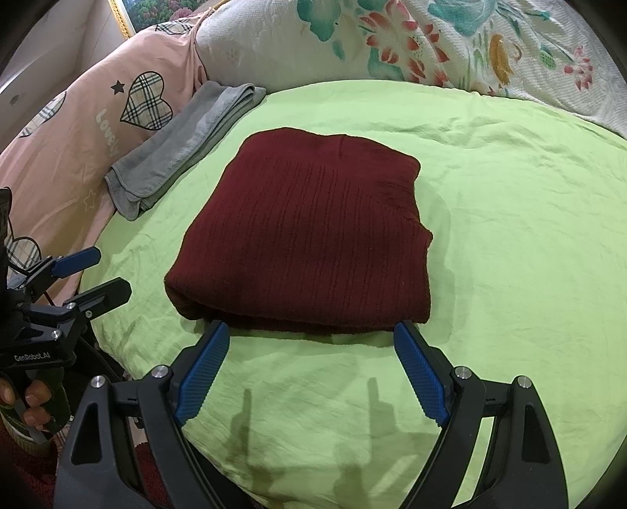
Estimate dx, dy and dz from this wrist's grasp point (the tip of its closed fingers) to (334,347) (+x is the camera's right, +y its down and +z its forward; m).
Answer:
(0.017, 0.031, 0.047)

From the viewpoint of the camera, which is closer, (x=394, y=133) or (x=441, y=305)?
(x=441, y=305)

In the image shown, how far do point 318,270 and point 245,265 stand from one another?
2.12 inches

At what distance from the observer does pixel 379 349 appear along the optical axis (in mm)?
167

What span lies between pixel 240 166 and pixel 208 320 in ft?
0.547

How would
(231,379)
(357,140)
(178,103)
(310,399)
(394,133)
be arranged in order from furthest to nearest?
(178,103)
(394,133)
(357,140)
(231,379)
(310,399)

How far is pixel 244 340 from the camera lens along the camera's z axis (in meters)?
0.197

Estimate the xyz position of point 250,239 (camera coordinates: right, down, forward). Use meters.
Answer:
(-0.046, -0.016, 0.181)

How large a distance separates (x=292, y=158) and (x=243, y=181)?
0.191 ft

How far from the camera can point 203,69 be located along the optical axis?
53.7cm

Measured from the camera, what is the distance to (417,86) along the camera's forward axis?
36.8 cm

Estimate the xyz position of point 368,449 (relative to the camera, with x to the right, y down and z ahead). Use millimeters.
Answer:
(40, 129, 123)

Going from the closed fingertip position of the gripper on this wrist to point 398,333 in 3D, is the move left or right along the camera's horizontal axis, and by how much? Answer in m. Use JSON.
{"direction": "right", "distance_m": 0.042}

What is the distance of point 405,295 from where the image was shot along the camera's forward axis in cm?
14.9

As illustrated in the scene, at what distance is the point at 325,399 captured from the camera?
154mm

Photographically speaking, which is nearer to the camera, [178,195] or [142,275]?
[142,275]

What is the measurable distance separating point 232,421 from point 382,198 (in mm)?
224

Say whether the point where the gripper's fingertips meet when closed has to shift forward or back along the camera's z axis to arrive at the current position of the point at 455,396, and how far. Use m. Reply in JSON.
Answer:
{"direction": "back", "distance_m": 0.066}

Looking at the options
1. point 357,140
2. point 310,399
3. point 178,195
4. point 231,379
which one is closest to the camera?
point 310,399

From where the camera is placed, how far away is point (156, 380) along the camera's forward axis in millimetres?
65

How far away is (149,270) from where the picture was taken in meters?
0.300

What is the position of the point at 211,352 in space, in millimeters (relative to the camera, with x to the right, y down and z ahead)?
(-43, 40, 93)

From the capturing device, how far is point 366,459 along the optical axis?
119mm

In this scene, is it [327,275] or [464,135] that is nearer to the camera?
[327,275]

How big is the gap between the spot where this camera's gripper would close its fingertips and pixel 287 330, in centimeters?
7.0

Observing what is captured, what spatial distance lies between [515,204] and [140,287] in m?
0.489
